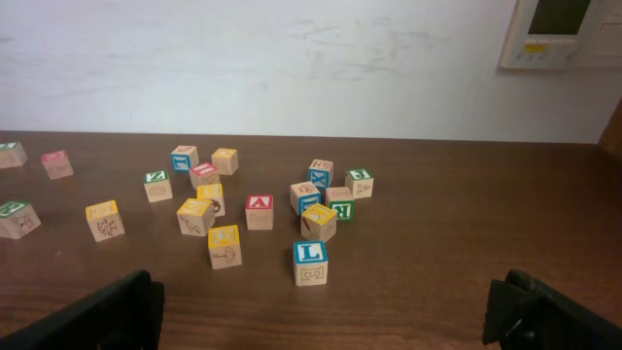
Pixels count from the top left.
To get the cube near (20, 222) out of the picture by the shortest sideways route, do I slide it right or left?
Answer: Left
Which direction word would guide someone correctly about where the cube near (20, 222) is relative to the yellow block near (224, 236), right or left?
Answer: Left
